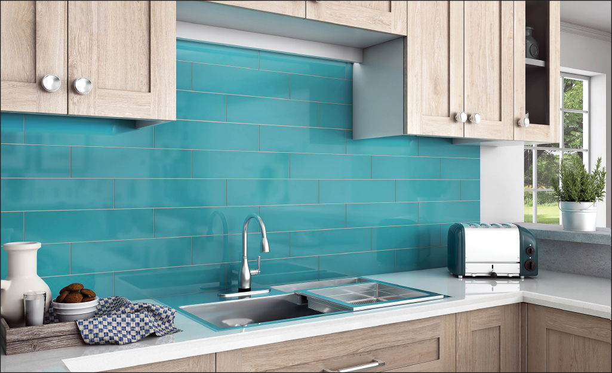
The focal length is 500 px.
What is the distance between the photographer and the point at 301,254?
7.23ft

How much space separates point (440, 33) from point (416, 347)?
1263 millimetres

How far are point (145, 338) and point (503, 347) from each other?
4.48ft

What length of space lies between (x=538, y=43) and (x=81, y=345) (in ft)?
7.65

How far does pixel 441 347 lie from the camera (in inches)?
71.2

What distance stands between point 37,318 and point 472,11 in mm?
2017

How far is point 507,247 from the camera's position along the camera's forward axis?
2.26 metres

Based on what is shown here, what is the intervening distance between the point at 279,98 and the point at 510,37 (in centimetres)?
112

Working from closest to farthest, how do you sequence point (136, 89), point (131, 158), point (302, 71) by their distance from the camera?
point (136, 89)
point (131, 158)
point (302, 71)

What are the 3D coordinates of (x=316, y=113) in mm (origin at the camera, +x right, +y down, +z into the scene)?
(48, -327, 2225)

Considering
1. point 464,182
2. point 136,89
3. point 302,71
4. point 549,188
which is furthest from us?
point 549,188

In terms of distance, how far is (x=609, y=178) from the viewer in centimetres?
343

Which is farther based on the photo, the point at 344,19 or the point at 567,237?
the point at 567,237

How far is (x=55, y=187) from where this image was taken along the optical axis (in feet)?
5.59

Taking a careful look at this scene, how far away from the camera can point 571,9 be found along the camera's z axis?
1.02 meters

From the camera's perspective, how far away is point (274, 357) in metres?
1.48

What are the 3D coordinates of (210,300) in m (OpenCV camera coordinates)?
(-0.35, 0.42, 1.85)

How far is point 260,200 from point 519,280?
1213 millimetres

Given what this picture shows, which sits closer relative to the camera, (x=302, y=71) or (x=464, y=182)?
(x=302, y=71)

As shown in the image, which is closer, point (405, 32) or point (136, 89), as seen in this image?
point (136, 89)

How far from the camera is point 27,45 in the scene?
1351 millimetres

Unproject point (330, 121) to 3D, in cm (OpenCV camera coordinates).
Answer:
(11, -29, 226)

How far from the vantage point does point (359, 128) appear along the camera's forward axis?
2.27m
